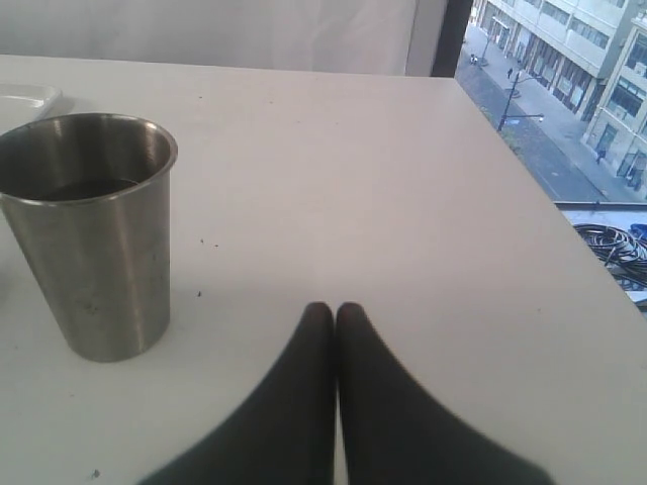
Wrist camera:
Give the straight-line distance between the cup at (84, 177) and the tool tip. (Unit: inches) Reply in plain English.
Measured from the fingertips, the cup is 9.3in away.

